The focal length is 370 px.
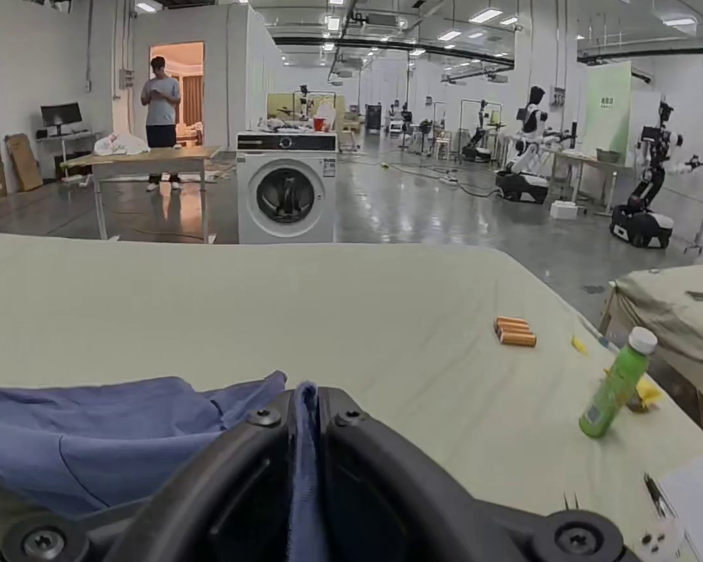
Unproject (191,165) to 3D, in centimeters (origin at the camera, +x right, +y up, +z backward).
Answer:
(-95.4, 67.9, -197.3)

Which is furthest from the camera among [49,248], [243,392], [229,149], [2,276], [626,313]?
[229,149]

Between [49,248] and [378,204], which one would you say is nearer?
[49,248]

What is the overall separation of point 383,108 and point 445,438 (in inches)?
312.14

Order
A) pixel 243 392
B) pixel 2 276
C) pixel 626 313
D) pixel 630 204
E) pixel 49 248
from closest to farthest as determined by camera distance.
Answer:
1. pixel 243 392
2. pixel 2 276
3. pixel 49 248
4. pixel 626 313
5. pixel 630 204

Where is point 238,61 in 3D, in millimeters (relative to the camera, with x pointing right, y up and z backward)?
(-2046, 4019, -5723)

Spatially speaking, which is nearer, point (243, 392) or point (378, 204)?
point (243, 392)

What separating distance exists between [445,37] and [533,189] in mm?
4897

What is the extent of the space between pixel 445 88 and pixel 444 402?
826.7 cm

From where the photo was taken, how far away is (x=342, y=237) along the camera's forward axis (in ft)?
9.596

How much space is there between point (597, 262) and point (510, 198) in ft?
7.051

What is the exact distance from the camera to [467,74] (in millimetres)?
6930

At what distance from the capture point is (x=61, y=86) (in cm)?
436.6

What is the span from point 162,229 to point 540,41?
703.5 centimetres

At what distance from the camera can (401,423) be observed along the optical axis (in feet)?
1.664

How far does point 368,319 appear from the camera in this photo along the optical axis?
755mm

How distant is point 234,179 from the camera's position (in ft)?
16.147

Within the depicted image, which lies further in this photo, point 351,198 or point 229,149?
point 229,149

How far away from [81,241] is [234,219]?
225.3cm

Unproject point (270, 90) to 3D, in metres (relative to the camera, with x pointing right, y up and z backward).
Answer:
(-1.751, 4.178, -7.191)

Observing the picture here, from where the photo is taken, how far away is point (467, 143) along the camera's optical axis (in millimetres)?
7500

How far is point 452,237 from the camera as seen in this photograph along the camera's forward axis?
308.5cm

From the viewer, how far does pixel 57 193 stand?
393.6 cm
